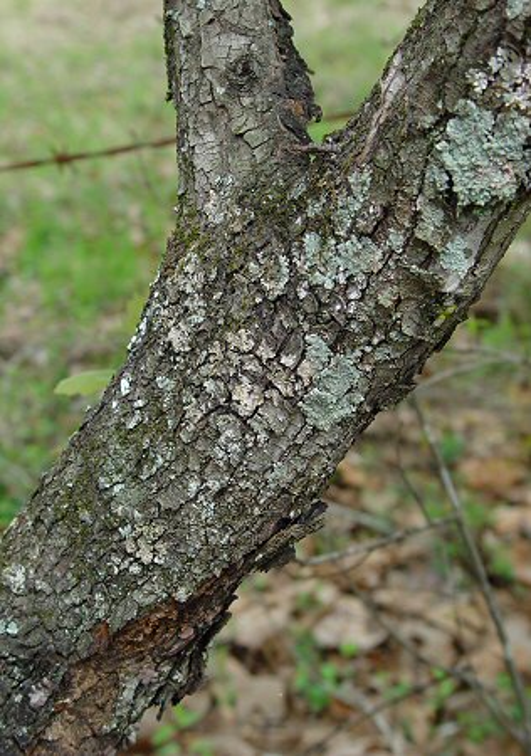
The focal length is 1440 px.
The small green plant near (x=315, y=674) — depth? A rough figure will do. About 89 in
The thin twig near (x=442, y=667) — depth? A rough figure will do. About 75 in
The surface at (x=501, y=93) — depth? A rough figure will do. About 45 in
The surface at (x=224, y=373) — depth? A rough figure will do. About 49 in
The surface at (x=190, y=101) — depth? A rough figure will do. About 51 in
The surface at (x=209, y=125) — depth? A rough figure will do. About 51 in
